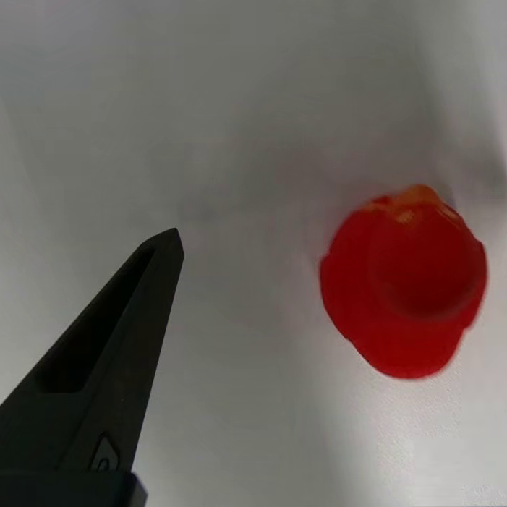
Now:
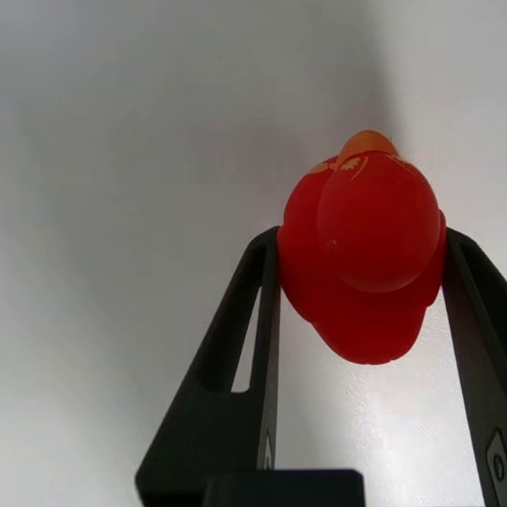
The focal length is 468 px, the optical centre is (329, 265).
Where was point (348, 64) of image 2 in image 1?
[398, 80]
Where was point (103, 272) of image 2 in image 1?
hidden
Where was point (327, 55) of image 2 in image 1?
[376, 70]
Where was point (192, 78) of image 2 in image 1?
[227, 93]
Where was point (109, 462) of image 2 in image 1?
hidden
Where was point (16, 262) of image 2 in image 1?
[33, 286]
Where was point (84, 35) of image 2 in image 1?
[112, 44]
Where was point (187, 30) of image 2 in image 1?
[224, 39]
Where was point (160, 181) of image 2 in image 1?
[189, 205]
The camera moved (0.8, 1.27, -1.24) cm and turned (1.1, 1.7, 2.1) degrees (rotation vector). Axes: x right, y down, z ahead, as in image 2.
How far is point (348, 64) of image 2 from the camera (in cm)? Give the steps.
Same point in image 1: (398, 80)
Lens distortion: small
With the camera's turn undone = (398, 80) rotated by (-1.1, -1.7, -2.1) degrees = (377, 89)
Shift in x = 377 - 348 = 29 px
Pixels from centre = 377 - 329 = 48 px
Depth = (focal length * move right - pixels from centre * move ahead) / shift = (468 * 0.8 - 48 * (-1.24)) / 29 = (374.4 - (-59.52)) / 29 = 433.92 / 29 = 15.0 cm
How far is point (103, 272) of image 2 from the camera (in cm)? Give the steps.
Same point in image 1: hidden, so can't triangulate
Estimated depth ~ 14.5 cm
